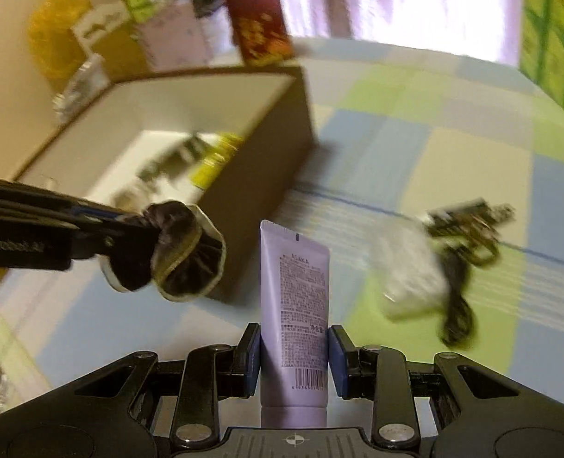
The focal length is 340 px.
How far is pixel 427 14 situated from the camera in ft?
3.96

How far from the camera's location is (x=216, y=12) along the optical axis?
1387 millimetres

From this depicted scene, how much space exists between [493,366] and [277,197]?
0.27 m

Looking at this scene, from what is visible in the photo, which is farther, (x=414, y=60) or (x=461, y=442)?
(x=414, y=60)

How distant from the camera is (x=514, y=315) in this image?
0.838 feet

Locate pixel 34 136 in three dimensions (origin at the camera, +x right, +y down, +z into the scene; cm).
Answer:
(-127.5, -49.5, 140.6)

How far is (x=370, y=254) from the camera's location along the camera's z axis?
12.93 inches

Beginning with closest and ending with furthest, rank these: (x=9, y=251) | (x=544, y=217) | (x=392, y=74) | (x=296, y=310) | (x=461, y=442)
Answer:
(x=461, y=442)
(x=9, y=251)
(x=296, y=310)
(x=544, y=217)
(x=392, y=74)

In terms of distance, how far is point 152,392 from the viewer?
0.239 ft

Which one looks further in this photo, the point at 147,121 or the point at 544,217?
the point at 147,121

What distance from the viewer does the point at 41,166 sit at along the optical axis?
0.41 metres

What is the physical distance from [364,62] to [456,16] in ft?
3.27

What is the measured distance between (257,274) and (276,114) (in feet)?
0.53

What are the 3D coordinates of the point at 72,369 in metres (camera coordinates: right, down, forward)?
(-0.232, 0.150, 0.307)

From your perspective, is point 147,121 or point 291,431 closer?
point 291,431

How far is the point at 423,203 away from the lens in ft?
1.17

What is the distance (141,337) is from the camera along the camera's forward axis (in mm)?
319

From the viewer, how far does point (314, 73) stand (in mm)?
589

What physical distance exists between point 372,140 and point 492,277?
239 mm

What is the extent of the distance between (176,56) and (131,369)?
1474 millimetres

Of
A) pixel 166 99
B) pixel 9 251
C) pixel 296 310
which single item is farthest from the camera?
pixel 166 99

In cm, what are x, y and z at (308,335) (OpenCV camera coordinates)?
(1.0, 4.2, 13.2)

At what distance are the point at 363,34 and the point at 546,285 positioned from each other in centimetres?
148.7
